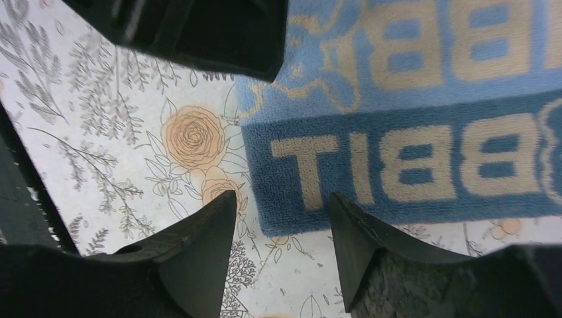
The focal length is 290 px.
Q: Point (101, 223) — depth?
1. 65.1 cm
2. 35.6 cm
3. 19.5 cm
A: 3
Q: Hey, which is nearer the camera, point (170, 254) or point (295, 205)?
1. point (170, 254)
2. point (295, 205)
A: 1
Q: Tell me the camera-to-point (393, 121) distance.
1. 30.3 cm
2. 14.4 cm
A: 2
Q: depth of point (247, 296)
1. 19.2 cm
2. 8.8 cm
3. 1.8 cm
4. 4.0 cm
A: 1
